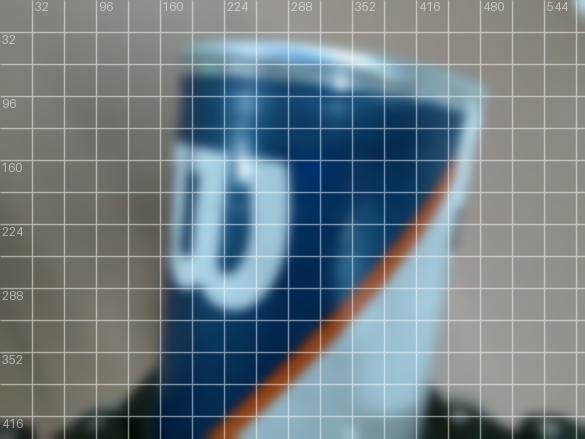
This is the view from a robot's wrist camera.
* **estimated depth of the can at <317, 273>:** 0.087 meters
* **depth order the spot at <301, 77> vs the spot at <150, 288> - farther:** the spot at <150, 288>
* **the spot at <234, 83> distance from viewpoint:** 0.086 meters
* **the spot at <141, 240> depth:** 0.267 meters
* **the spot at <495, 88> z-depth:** 0.266 meters
